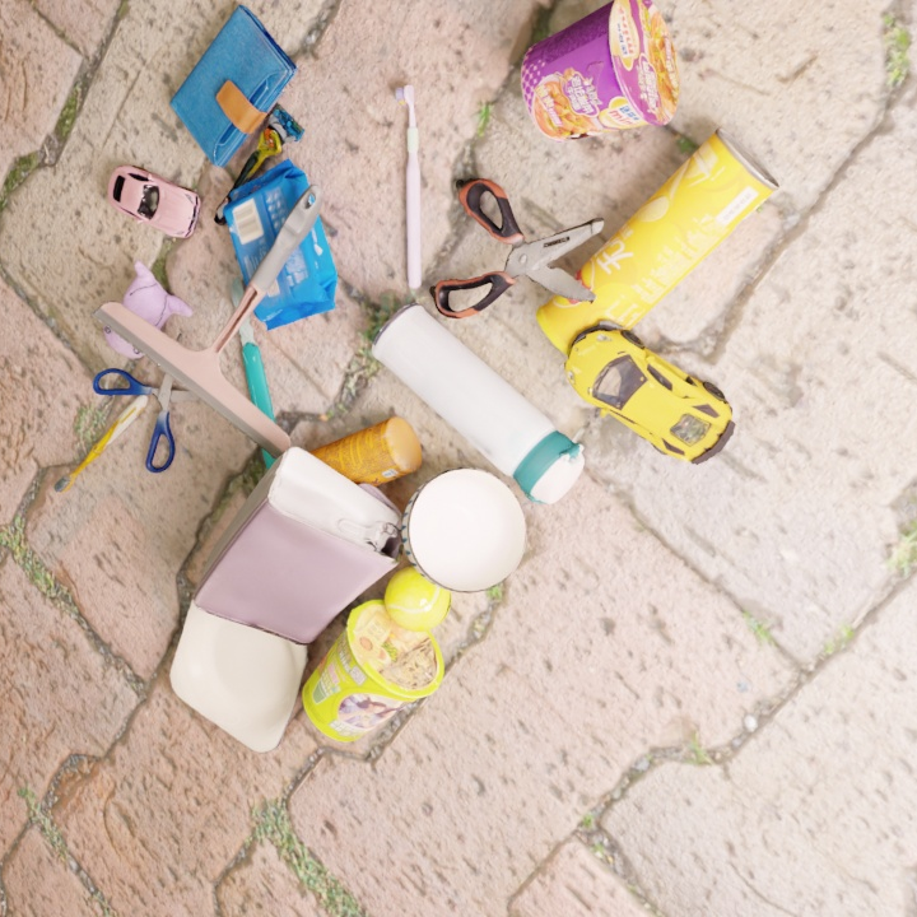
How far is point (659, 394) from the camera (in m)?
0.968
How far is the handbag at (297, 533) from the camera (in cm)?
116.1
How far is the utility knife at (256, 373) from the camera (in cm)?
124.5
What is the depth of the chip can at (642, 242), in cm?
97.8
